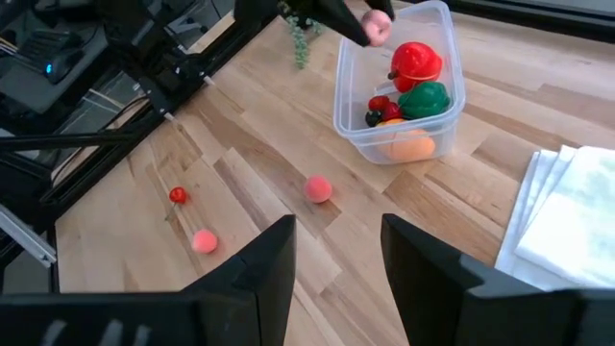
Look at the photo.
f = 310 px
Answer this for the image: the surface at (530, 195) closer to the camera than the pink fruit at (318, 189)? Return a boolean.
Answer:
True
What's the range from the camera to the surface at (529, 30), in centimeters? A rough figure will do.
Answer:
~38 centimeters
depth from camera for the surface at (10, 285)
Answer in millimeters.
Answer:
~568 millimeters
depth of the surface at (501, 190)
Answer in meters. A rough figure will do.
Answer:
~0.30 meters
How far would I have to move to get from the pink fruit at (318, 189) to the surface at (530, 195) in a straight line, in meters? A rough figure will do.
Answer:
~0.21 meters
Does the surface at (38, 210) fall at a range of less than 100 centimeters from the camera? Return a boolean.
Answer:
True
